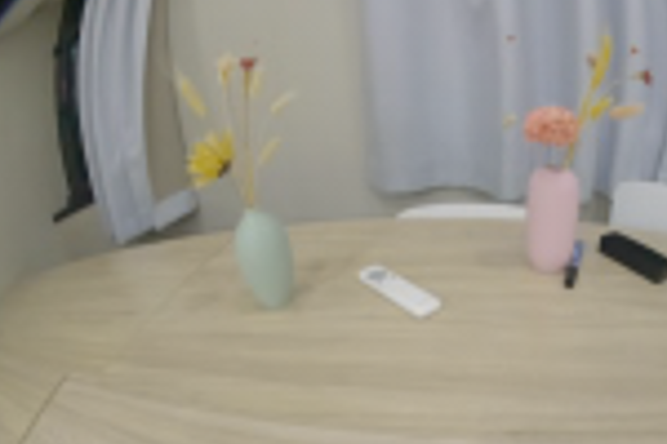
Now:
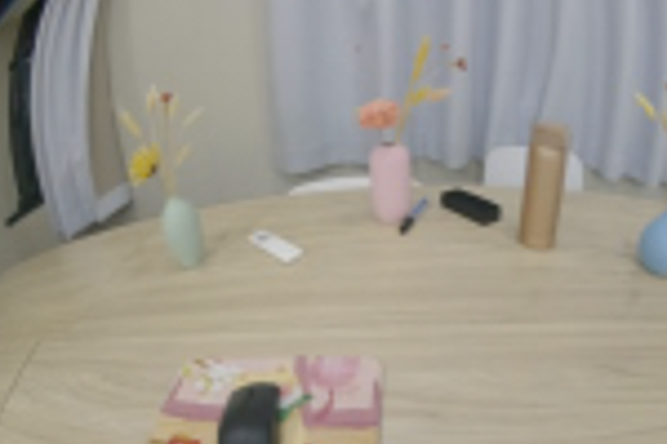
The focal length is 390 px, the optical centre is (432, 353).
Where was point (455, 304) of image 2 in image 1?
[666, 403]
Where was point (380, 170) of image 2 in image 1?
[541, 201]
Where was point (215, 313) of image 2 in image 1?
[319, 389]
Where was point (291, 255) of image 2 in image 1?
[424, 306]
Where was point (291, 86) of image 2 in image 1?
[392, 91]
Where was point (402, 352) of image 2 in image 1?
out of view
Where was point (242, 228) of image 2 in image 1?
[344, 258]
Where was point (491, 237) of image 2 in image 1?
out of view
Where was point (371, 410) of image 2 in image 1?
out of view
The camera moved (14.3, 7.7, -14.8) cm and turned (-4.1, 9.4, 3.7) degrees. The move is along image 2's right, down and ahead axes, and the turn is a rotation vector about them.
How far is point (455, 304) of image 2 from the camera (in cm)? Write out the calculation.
Match in image 1: (666, 403)
Lens distortion: too large to triangulate
Depth ≈ 51.3 cm
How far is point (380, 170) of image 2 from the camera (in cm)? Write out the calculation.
Match in image 1: (541, 201)
Lens distortion: too large to triangulate
Depth ≈ 60.7 cm
